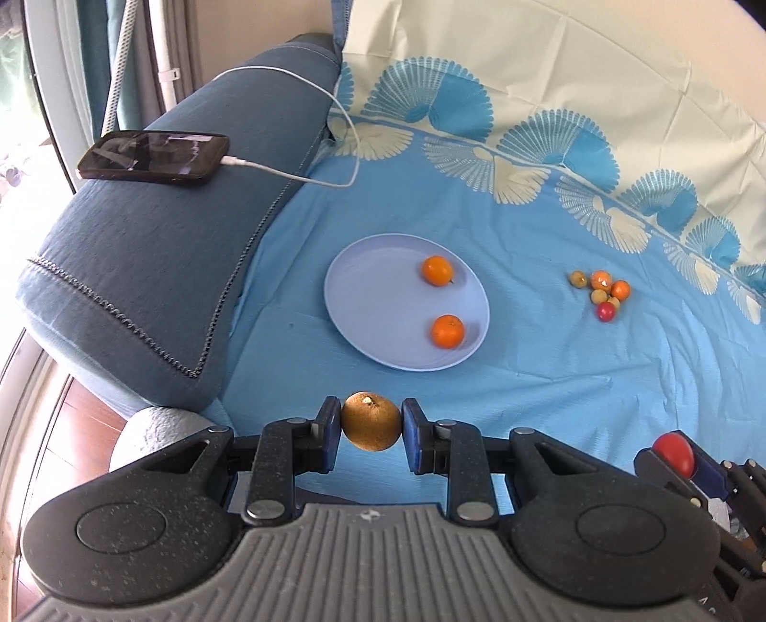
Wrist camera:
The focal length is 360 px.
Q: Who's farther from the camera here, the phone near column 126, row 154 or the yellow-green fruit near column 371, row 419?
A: phone
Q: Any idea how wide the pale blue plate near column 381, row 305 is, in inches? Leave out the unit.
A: 7.5
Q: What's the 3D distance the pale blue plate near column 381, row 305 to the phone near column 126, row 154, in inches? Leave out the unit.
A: 12.8
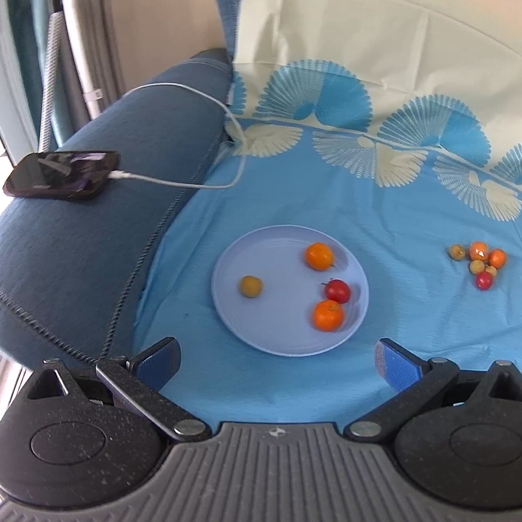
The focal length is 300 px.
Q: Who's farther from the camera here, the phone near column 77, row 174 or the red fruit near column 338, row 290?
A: red fruit
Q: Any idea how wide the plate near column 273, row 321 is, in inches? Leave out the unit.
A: 7.6
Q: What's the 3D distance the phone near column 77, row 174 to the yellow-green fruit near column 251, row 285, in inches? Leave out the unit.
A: 9.6
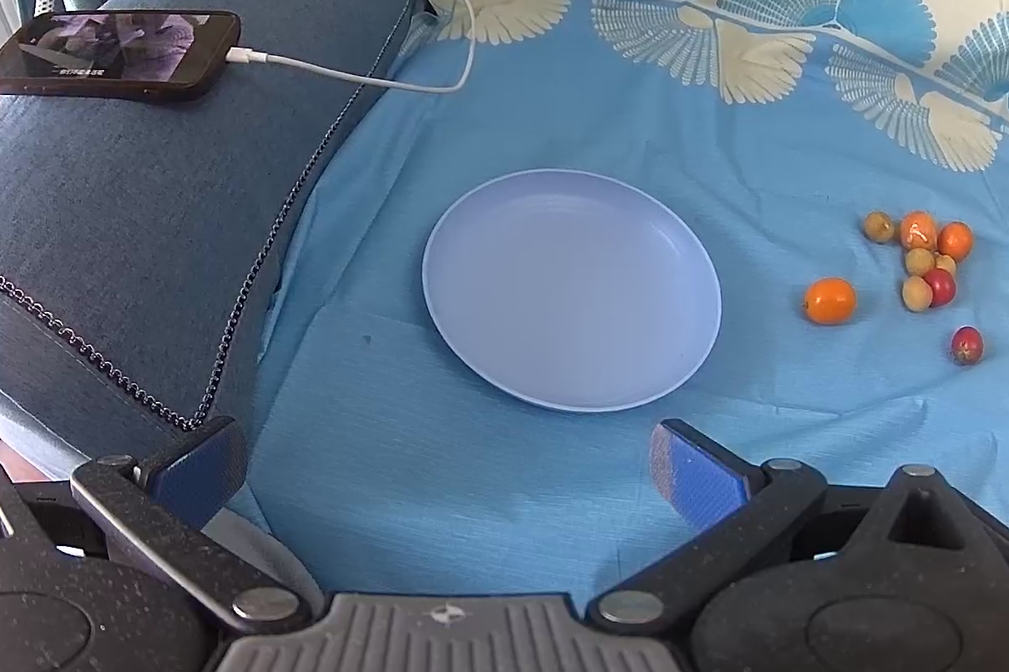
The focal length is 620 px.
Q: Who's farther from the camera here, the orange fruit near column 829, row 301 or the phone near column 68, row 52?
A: orange fruit
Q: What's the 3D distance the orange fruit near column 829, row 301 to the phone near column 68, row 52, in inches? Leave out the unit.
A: 20.1
